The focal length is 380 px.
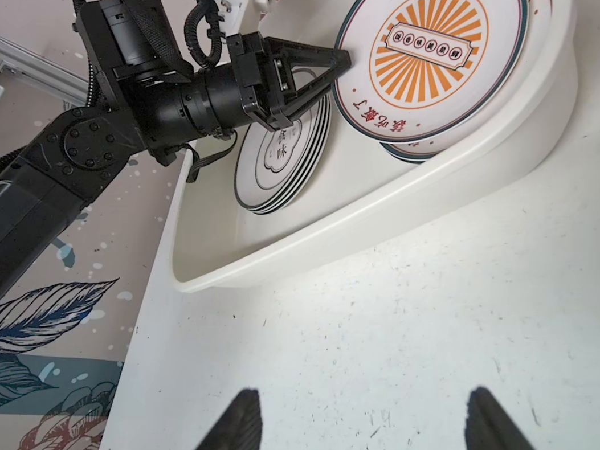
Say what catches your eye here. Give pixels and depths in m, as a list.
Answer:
- black-emblem plate (276, 159): 0.489 m

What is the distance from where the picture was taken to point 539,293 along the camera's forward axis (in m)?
0.220

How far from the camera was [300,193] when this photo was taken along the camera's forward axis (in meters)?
0.461

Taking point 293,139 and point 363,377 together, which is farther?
point 293,139

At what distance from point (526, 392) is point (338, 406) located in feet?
0.517

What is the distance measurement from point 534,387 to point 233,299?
0.380m

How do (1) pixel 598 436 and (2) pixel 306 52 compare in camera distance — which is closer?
(1) pixel 598 436

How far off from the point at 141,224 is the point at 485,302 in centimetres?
79.5

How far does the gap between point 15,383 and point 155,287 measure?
0.245m

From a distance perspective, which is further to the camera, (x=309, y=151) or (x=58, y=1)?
(x=58, y=1)

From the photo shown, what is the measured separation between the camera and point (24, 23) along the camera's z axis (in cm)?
72.9

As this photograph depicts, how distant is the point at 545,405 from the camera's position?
0.670 ft

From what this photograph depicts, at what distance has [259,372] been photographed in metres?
0.432

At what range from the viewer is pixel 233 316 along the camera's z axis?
50.8 cm

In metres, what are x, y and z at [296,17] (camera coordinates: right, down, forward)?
(-0.003, -0.250, 0.481)

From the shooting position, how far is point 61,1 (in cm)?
66.7

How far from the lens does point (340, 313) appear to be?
35.7cm

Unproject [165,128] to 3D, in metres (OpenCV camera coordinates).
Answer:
(-0.119, -0.085, 0.371)
